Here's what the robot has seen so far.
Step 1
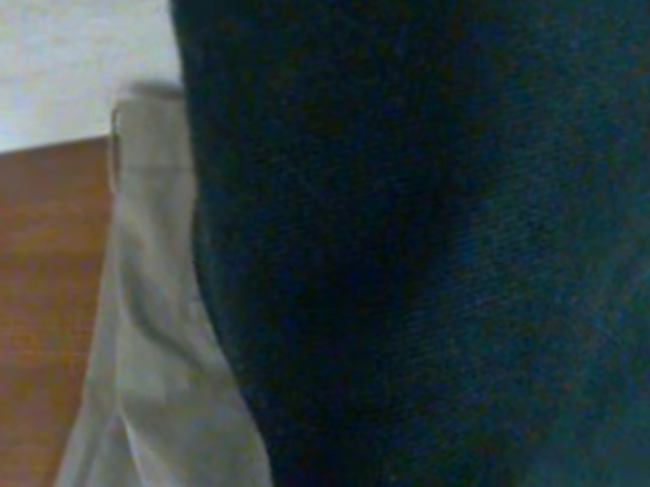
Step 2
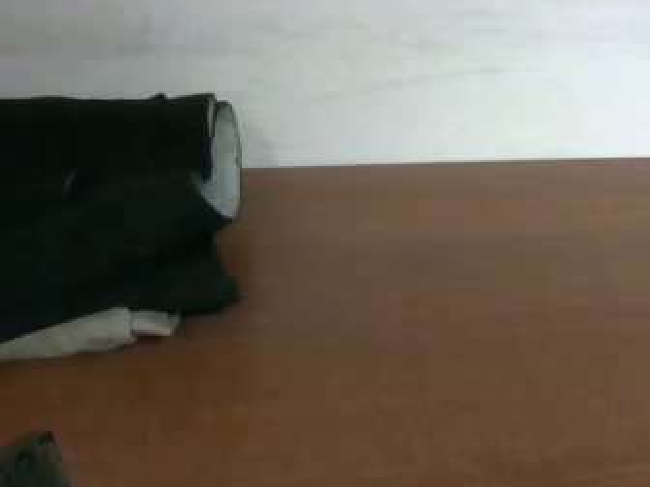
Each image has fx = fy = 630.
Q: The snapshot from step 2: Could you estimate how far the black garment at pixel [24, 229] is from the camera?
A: 387 millimetres
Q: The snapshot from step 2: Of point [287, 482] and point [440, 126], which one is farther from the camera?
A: Point [440, 126]
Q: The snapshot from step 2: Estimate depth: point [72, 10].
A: 556 millimetres
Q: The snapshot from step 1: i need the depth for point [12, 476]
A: 402 millimetres
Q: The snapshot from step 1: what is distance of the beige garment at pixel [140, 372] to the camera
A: 338 millimetres
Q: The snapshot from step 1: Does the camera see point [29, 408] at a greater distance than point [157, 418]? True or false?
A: True
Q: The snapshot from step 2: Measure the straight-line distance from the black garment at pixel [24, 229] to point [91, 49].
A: 250 millimetres
